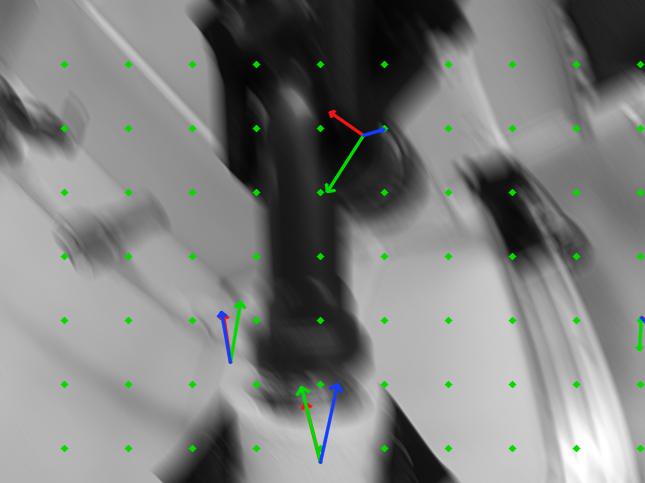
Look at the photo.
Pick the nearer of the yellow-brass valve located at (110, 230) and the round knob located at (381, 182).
the round knob
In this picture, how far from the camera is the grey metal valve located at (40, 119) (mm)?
202 millimetres
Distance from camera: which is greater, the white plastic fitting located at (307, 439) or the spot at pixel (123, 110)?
the spot at pixel (123, 110)
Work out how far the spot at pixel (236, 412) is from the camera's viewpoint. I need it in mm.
73 millimetres
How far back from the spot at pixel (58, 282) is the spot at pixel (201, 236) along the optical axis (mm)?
321 millimetres
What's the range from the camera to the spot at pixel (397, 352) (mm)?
538 millimetres
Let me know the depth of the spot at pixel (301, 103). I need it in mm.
73 millimetres
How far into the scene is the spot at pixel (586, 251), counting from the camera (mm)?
420 millimetres
